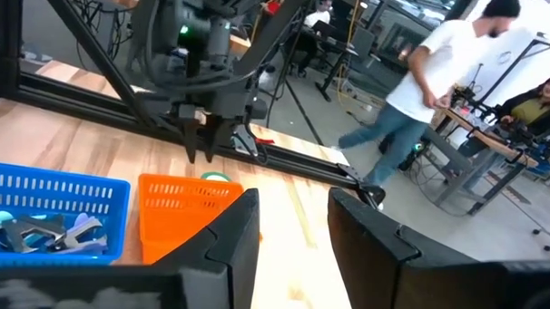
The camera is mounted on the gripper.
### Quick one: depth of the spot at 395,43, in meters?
4.57

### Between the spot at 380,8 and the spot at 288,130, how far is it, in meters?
2.75

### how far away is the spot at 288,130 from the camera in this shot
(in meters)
2.94

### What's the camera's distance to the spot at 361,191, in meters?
0.72

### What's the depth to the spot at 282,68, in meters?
3.32

